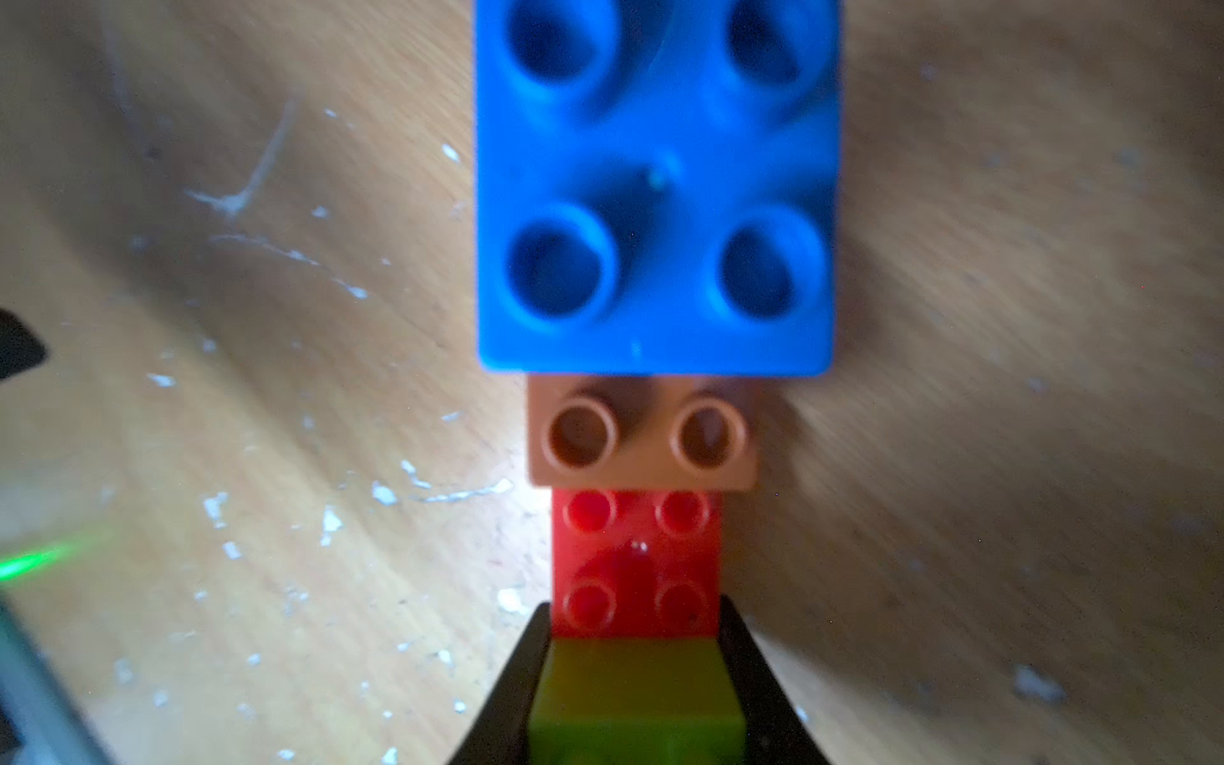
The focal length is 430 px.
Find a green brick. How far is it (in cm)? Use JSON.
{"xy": [635, 702], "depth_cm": 6.1}
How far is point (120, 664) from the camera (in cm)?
19.7
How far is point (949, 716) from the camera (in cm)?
8.8
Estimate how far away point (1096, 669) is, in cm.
7.9
